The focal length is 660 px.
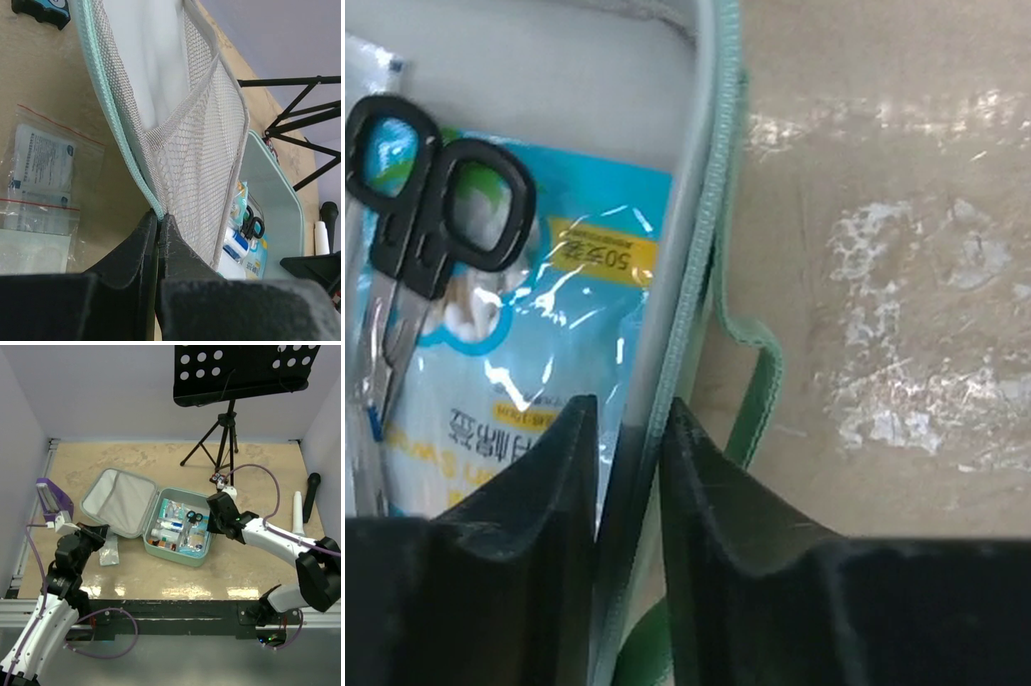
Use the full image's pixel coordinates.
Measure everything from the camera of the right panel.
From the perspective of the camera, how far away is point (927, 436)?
0.199 m

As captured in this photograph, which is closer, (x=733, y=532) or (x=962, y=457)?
(x=733, y=532)

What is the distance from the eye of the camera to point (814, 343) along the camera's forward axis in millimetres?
196

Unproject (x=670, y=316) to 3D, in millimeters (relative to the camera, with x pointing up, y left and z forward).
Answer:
(5, 3, 121)

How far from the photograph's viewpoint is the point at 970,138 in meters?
0.181

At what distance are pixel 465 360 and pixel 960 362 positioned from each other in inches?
5.53

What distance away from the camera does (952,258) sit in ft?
0.616

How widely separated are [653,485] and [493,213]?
0.085 meters

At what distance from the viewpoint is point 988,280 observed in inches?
7.41

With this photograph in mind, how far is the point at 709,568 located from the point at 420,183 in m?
0.138

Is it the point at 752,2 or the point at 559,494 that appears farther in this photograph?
the point at 752,2

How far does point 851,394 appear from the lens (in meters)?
0.198

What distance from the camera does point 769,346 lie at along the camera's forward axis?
0.643 ft

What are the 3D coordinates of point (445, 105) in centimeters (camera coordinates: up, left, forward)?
(6.5, 6.6, 17.2)

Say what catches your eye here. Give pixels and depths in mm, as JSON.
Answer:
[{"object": "blue packet", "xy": [548, 349], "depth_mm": 172}]

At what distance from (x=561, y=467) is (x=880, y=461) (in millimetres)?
130

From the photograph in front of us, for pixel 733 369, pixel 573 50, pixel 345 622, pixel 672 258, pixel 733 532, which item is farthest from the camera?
pixel 733 369

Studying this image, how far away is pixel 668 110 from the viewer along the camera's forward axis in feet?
0.542
